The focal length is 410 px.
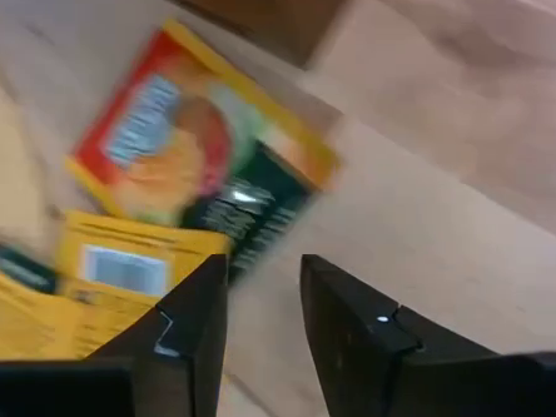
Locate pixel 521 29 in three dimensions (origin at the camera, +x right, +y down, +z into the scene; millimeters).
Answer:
(60, -44, 108)

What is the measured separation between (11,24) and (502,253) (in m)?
0.194

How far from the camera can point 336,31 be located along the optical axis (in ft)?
0.396

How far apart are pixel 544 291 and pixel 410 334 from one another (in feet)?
0.185

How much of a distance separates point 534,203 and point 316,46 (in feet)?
0.232

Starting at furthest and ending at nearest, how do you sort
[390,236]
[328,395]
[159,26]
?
1. [159,26]
2. [390,236]
3. [328,395]

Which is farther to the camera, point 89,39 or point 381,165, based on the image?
point 89,39

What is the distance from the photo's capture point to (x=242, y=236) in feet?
0.411

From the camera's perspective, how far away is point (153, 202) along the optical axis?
0.133 metres

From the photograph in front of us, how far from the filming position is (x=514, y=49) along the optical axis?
108mm

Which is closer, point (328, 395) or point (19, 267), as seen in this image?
point (328, 395)

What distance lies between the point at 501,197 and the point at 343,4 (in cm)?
6.8

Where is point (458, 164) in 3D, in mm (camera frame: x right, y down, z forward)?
(46, -11, 111)

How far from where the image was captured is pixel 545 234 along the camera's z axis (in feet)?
0.348

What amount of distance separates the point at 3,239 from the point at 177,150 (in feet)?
0.291

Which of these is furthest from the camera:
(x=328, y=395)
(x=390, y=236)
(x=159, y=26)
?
(x=159, y=26)

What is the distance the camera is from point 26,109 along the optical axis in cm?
15.5

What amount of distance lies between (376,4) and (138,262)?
0.347 ft

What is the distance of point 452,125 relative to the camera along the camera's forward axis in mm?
112

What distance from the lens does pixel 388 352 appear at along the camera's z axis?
65 mm

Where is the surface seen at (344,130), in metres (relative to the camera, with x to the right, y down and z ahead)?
(0.019, -0.022, 0.120)

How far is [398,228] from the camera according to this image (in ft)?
0.378
